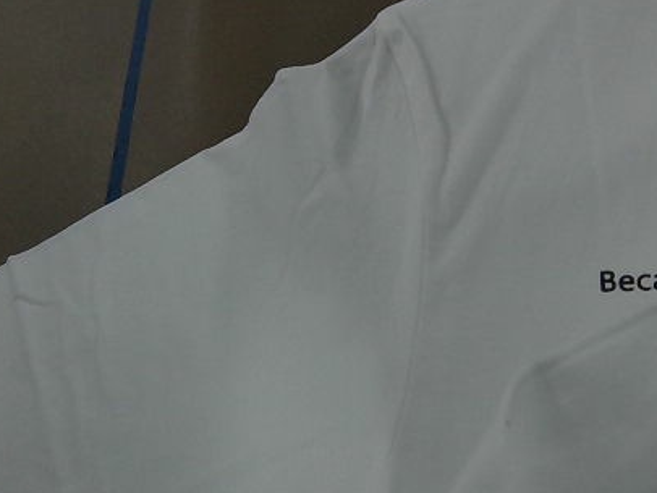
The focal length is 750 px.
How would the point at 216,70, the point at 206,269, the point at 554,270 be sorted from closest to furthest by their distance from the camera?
the point at 554,270 < the point at 206,269 < the point at 216,70

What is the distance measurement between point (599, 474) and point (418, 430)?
0.077 metres

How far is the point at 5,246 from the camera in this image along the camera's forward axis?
45.3 cm

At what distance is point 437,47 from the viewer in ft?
1.179

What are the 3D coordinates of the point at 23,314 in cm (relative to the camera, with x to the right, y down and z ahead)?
(-17.1, 3.8, 43.2)

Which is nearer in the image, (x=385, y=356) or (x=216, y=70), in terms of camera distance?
(x=385, y=356)

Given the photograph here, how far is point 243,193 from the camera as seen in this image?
38.7 centimetres

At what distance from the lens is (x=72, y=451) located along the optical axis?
15.42 inches

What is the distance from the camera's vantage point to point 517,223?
0.319 m

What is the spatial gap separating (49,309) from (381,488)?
0.217m

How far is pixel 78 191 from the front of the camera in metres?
0.440

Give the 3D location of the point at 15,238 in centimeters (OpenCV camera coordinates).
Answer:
(-18.4, -0.5, 45.2)

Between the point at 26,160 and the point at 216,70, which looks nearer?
the point at 216,70

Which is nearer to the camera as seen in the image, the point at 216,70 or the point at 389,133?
the point at 389,133

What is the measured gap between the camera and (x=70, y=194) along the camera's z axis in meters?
0.442

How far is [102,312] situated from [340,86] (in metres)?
0.174

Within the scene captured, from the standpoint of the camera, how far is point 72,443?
1.288 ft

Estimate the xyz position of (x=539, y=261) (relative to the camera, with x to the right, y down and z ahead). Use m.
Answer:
(0.089, 0.006, 0.310)

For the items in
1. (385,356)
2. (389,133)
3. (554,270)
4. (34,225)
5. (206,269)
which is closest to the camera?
(554,270)

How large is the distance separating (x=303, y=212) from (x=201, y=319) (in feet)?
0.242

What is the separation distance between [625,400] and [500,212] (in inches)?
3.72

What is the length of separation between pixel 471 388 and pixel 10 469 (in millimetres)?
251

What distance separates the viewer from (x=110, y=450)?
381 mm
